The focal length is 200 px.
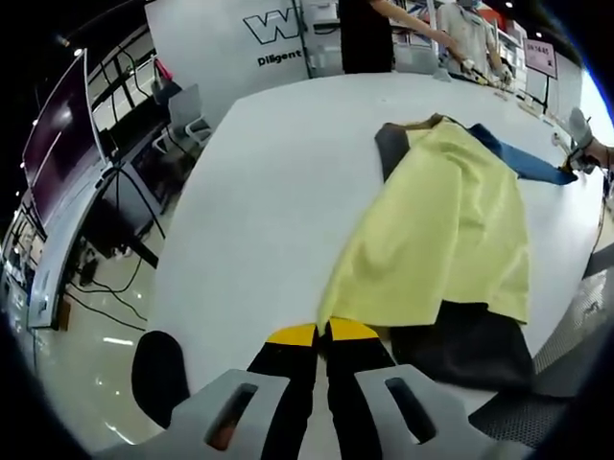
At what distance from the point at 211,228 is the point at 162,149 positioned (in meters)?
2.007

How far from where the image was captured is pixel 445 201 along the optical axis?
177mm

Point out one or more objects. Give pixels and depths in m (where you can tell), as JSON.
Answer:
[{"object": "white table", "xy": [279, 193], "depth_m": 0.254}, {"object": "dark template", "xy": [470, 346]}]

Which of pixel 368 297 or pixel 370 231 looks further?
pixel 370 231

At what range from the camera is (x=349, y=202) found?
221 mm

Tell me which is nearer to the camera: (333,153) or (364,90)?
(333,153)

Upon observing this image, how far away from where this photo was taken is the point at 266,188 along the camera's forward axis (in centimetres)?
26.6

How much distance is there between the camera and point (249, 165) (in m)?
0.318

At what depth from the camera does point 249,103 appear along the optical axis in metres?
0.670

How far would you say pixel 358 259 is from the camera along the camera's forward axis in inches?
5.94

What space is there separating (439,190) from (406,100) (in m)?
0.429

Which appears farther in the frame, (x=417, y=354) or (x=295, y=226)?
(x=295, y=226)

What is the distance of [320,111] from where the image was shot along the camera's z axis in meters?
0.434

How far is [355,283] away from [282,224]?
0.354 ft

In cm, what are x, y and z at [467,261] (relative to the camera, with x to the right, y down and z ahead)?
(13.4, 2.7, 13.7)

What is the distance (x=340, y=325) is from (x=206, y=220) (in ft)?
0.746

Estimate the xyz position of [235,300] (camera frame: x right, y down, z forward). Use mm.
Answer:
(-70, 65, 170)

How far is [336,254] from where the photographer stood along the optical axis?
0.183 m
